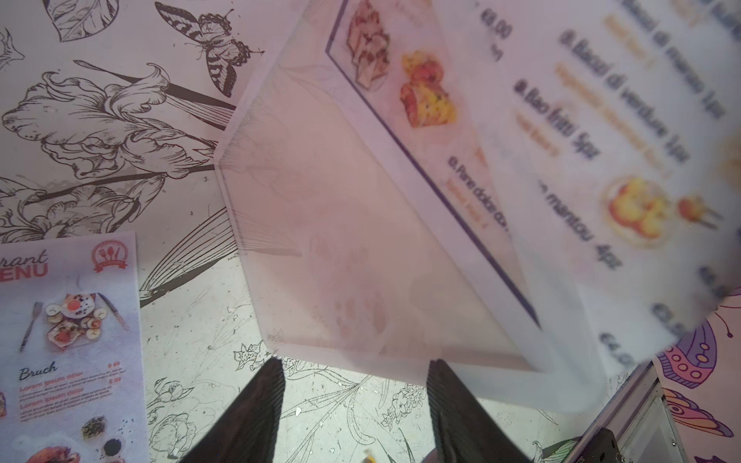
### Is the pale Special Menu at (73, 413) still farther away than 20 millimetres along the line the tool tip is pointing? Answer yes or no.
yes

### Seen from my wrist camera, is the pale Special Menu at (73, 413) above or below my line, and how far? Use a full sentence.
In the eye-in-hand camera, the up/down gap between the gripper's aim and the pale Special Menu at (73, 413) is 91 millimetres down.

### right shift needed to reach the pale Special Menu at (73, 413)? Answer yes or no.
no

